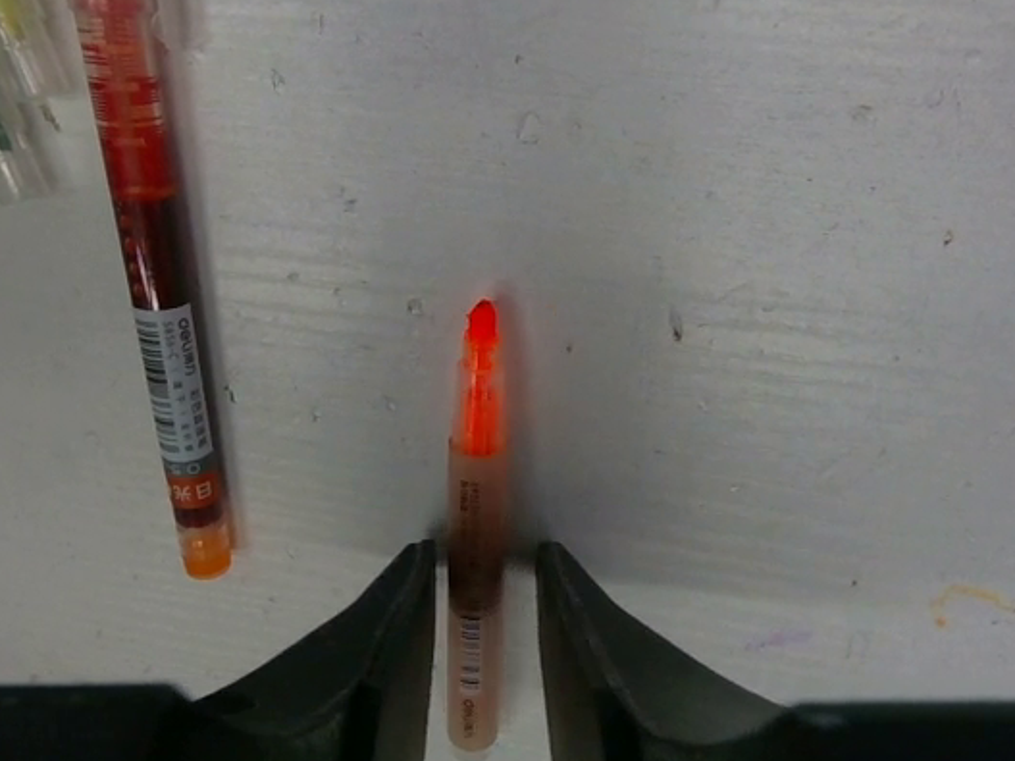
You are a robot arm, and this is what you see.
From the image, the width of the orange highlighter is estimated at 11 mm.
